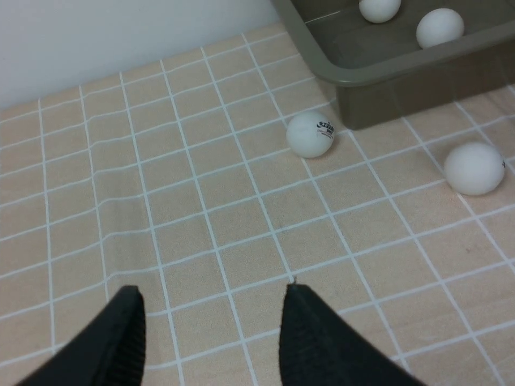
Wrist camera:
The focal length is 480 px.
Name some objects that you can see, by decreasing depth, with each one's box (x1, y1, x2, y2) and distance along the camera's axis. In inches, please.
white ball: [416, 8, 465, 49], 16.9 in
white ball: [286, 111, 335, 158], 15.5 in
white ball: [444, 142, 505, 196], 13.7 in

